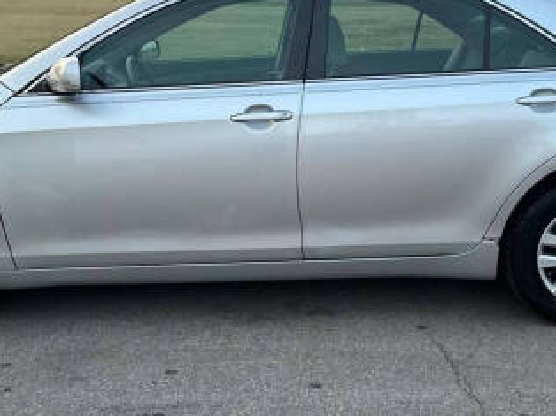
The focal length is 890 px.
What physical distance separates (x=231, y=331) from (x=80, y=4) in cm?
5764

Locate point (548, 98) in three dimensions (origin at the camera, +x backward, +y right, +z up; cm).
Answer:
(-395, 120, 49)

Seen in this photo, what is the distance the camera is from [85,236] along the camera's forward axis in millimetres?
3996

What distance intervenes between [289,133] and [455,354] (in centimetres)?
121

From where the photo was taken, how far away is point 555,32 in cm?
405

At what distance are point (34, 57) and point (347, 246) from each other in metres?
1.69

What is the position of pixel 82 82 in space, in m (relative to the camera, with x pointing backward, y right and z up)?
(-3.95, -0.87, 0.56)

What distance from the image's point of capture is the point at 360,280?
490 centimetres

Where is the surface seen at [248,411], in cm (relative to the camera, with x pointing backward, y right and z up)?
(-341, -11, -78)

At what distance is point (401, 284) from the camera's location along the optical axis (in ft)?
15.9

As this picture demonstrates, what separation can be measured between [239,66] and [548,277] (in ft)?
5.65

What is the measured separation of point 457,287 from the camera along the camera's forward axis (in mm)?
4796

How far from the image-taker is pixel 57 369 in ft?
12.5

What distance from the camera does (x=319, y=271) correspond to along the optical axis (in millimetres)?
4125

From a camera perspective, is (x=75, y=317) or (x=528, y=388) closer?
(x=528, y=388)

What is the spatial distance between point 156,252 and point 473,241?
1.45 metres

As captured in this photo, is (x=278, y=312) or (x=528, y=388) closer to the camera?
(x=528, y=388)

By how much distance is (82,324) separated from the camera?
4.28m

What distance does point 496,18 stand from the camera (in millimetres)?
4069

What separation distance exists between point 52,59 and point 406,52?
64.0 inches
